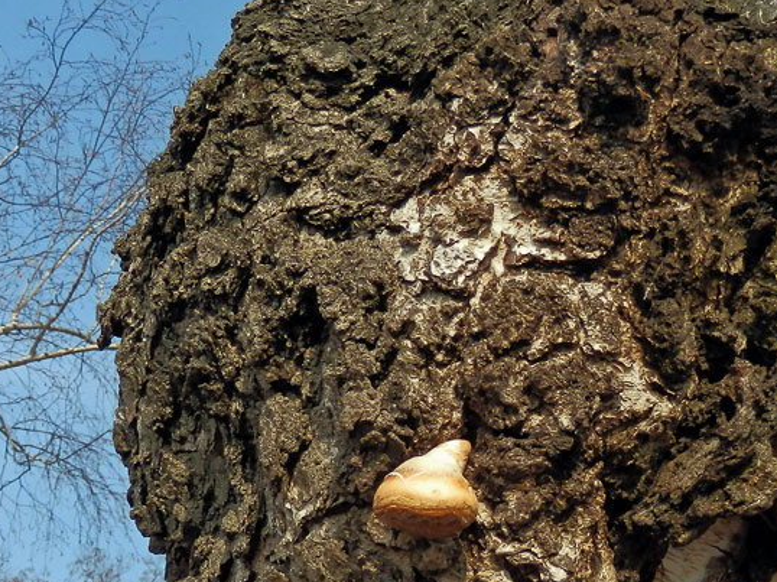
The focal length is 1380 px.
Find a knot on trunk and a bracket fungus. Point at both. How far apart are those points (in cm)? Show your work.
Knot on trunk: pixel (535, 314), depth ≈ 81.1 cm
Bracket fungus: pixel (429, 494), depth ≈ 73.4 cm
Offset across the image ≈ 11.1 cm
Depth offset = 81.1 - 73.4 = 7.7 cm
Straight-line distance = √(offset across the image² + depth offset²) = √(11.1² + 7.7²) = 13.5 cm
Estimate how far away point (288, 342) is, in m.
0.868
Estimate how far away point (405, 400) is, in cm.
79.4
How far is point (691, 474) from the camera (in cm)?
83.9
